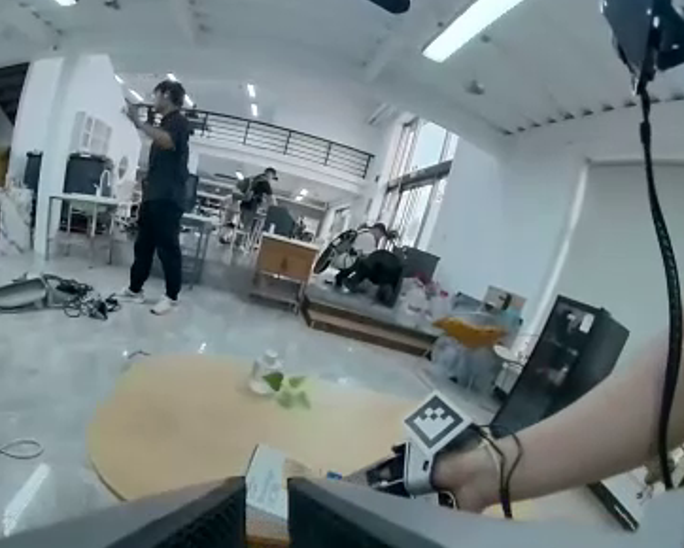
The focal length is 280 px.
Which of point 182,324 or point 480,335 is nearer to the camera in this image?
point 182,324

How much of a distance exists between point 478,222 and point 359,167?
3416mm

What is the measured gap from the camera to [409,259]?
13.277ft

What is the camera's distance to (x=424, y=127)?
20.319 ft

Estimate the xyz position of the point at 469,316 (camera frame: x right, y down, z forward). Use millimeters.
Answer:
(1176, 353, 2623)

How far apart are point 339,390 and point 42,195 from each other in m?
4.04

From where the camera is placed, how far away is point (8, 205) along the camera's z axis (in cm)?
187.5

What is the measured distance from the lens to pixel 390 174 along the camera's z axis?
6.77m

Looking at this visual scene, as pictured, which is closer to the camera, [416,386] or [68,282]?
[68,282]

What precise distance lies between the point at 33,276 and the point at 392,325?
3507 mm

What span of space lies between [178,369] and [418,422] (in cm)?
53.6

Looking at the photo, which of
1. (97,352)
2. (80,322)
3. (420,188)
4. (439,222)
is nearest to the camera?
(97,352)

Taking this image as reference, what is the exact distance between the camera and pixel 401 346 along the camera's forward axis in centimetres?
311.8

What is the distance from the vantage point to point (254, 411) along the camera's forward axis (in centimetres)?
52.2

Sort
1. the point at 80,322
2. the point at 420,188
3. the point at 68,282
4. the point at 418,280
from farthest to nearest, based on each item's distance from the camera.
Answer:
the point at 420,188
the point at 418,280
the point at 68,282
the point at 80,322

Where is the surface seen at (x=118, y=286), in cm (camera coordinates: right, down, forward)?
(-207.2, 3.2, 215.6)

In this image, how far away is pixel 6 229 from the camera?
74.31 inches

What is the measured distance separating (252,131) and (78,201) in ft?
14.28

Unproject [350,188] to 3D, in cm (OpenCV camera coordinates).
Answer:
(22.7, -194.4, 663.6)

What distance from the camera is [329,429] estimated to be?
0.55 m

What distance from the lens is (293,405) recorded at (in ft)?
1.95

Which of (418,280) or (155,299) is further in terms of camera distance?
(418,280)

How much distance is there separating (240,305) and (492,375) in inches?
105.71
